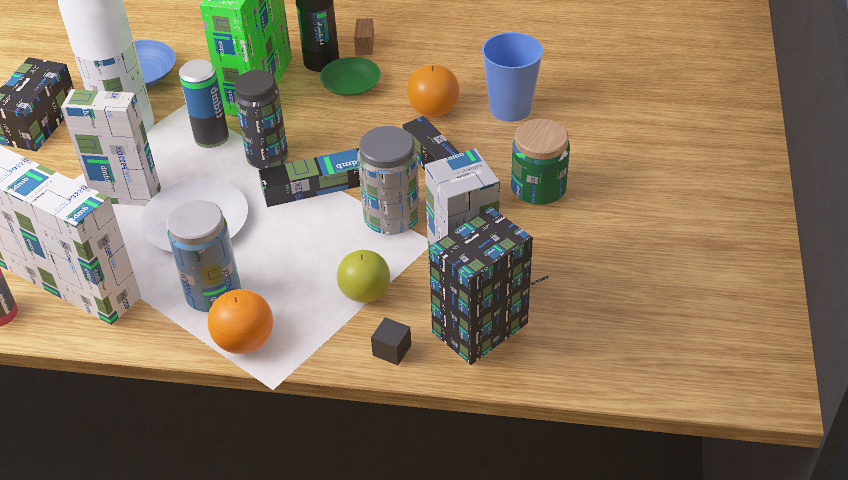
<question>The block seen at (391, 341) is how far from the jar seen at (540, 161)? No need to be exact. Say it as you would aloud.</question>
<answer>one foot</answer>
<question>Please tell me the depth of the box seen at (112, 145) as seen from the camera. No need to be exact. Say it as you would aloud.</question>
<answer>five feet</answer>
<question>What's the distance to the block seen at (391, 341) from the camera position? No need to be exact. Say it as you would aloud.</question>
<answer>four feet</answer>
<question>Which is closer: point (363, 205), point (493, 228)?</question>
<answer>point (493, 228)</answer>
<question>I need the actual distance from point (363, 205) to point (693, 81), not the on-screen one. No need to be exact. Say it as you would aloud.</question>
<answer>two feet</answer>
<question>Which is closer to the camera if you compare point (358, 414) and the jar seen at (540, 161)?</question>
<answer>the jar seen at (540, 161)</answer>
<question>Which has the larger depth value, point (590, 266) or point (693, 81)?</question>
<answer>point (693, 81)</answer>
